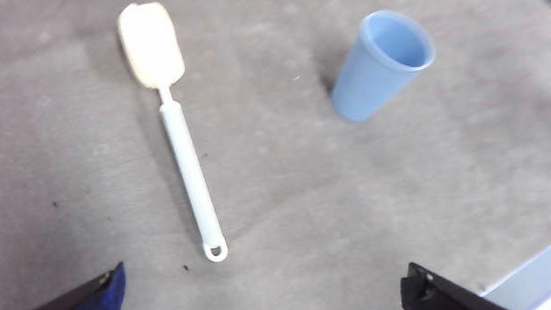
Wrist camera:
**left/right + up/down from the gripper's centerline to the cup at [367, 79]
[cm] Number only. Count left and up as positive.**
-10.6, 3.3

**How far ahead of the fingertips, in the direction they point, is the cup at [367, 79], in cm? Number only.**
33.6

